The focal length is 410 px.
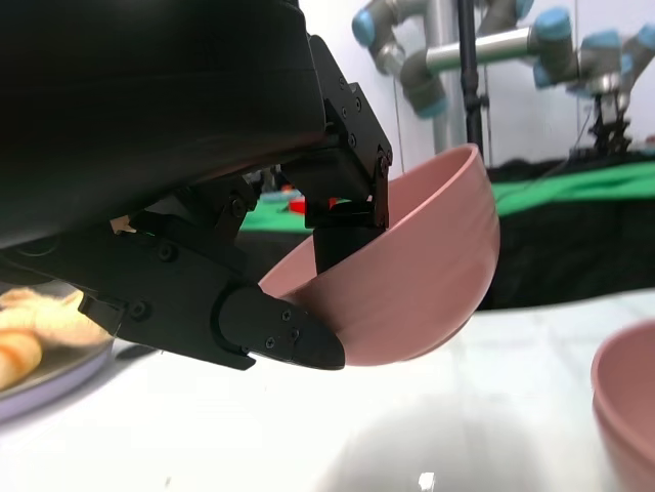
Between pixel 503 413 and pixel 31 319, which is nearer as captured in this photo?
pixel 503 413

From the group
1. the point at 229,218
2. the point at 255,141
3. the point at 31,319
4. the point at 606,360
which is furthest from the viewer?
the point at 31,319

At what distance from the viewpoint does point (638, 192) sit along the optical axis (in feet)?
2.050

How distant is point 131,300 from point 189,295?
0.042 feet

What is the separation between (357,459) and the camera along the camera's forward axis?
0.842ft

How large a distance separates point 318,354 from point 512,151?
6.189 feet

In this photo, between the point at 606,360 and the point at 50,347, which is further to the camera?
the point at 50,347

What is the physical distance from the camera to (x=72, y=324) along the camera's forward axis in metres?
0.414

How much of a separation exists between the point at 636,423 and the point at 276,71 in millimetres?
228

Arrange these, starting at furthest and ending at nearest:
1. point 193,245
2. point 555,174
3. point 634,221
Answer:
point 555,174
point 634,221
point 193,245

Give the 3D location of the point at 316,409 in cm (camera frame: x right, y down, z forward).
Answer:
(-1.3, 12.9, 31.9)

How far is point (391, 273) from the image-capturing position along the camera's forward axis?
0.440 feet

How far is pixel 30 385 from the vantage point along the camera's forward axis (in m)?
0.352

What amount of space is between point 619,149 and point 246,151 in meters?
1.333

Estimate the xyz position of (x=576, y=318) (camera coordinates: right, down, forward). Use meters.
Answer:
(0.254, 0.075, 0.420)

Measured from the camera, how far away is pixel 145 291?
0.088 metres

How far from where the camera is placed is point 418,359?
14.93 inches

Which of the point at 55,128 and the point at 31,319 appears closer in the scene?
the point at 55,128

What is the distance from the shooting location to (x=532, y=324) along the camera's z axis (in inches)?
16.61

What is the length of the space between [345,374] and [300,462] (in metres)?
0.116

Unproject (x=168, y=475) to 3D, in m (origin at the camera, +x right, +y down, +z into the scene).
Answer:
(-0.109, 0.151, 0.265)

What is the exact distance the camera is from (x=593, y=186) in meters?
0.671

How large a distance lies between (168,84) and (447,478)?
0.248m
